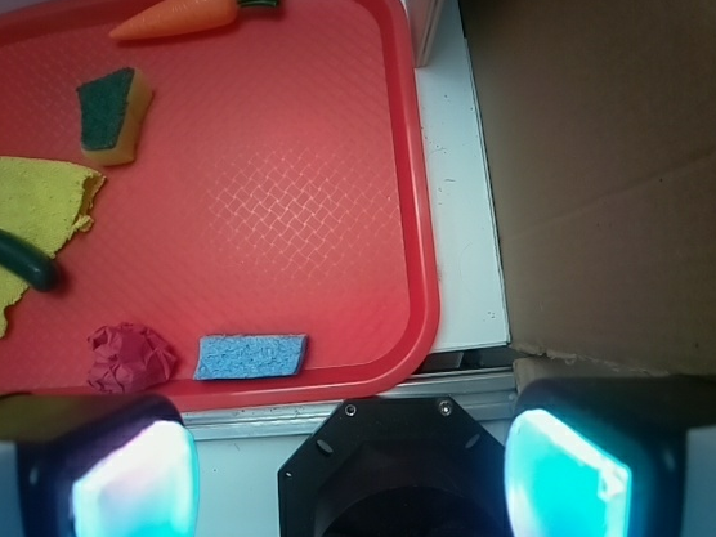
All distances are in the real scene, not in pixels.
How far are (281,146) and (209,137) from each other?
0.056m

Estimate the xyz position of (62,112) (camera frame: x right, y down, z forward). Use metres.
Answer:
(-0.232, -0.123, 0.310)

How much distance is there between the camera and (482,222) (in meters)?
0.318

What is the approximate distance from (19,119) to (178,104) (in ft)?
0.435

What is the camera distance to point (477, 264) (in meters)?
0.315

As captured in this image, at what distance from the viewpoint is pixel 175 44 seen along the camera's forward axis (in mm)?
318

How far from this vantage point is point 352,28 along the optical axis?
0.324 metres

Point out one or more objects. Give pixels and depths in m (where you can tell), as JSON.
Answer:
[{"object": "yellow cloth", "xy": [5, 220], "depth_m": 0.303}, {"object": "pickle", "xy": [10, 255]}]

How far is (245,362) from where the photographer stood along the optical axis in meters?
0.290

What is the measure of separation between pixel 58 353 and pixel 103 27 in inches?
10.17

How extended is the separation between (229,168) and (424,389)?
0.709 ft

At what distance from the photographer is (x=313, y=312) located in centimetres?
30.9

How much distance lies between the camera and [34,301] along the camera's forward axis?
30.1cm

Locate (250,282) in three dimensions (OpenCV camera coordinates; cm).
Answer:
(-7.9, 1.0, 30.9)

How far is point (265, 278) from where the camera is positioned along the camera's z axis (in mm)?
309
